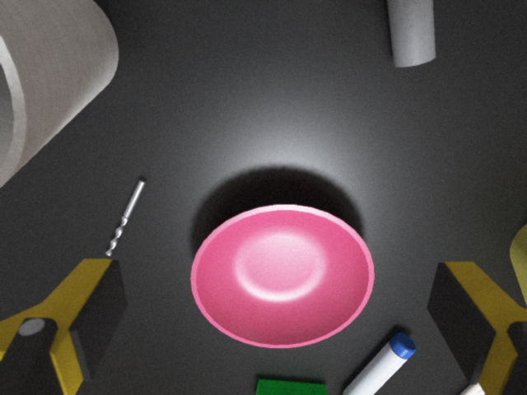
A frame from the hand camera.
the marker left-right relation to gripper:
right
gripper lateral delta to the bowl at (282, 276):
right: 0.8 cm
the surface at (512, 290) in-plane TCP correction:
right: 16.6 cm / down: 9.8 cm
the drill bit horizontal side vs hand:
left
the surface at (132, 360) horizontal side vs hand:
left
the marker vertical alignment error from the gripper axis, hand camera:
down: 15.7 cm
measured fingertip distance to the surface at (274, 31):
12.5 cm
